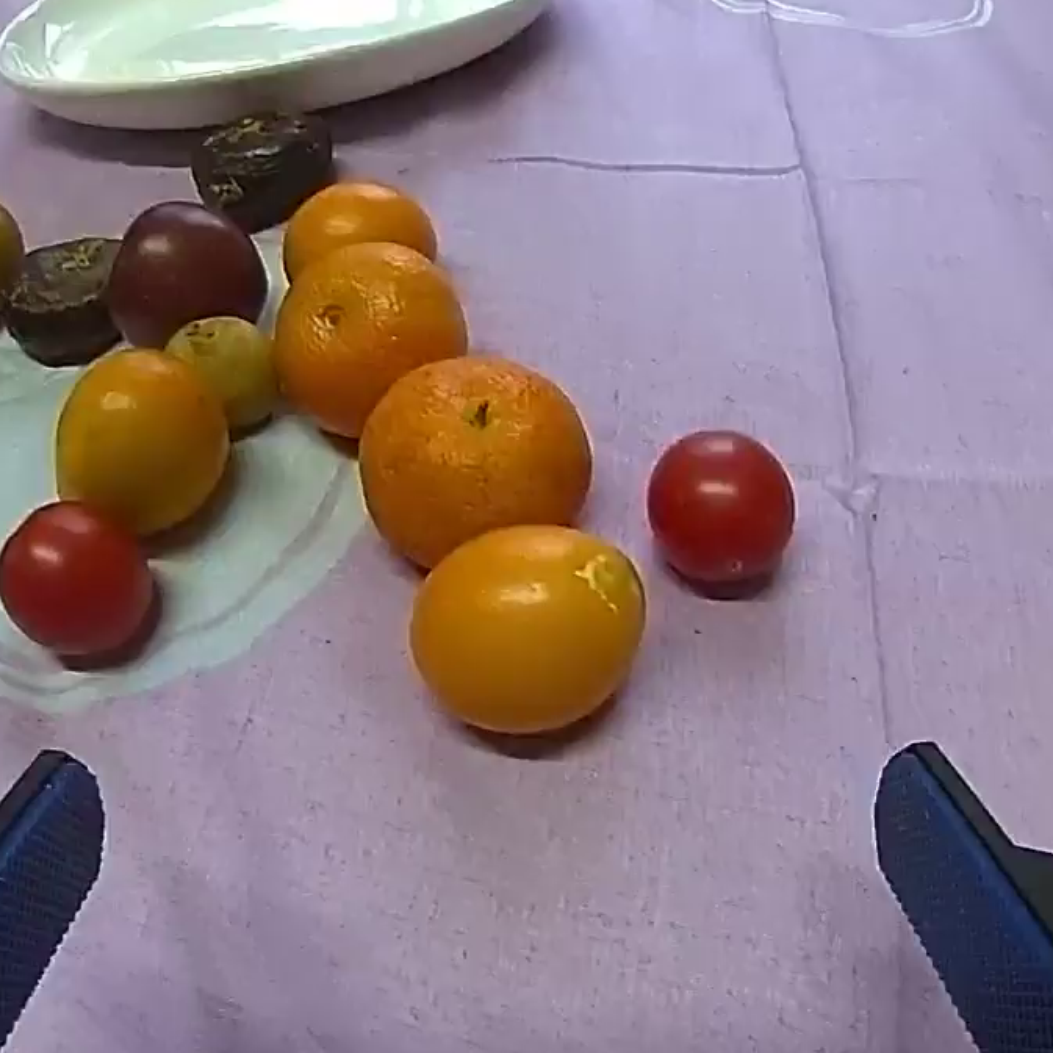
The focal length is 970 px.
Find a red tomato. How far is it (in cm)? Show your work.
Pixel: (718, 496)
Edges: (721, 431), (721, 584)
Span in the image = 584 - 431 = 153 px
Real span ≈ 2.9 cm
Distance = focal length × real span / span in the image = 970 × 2.9 / 153 = 18.4 cm
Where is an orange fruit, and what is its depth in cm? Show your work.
Pixel: (467, 446)
Edges: (362, 487), (580, 418)
Span in the image = √((580 - 362)² + (487 - 418)²) = 229 px
Real span ≈ 4.3 cm
Distance = focal length × real span / span in the image = 970 × 4.3 / 229 = 18.2 cm
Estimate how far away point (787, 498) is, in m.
0.177
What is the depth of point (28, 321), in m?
0.240
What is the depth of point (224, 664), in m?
0.180
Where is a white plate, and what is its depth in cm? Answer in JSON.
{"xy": [335, 2], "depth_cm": 41.4}
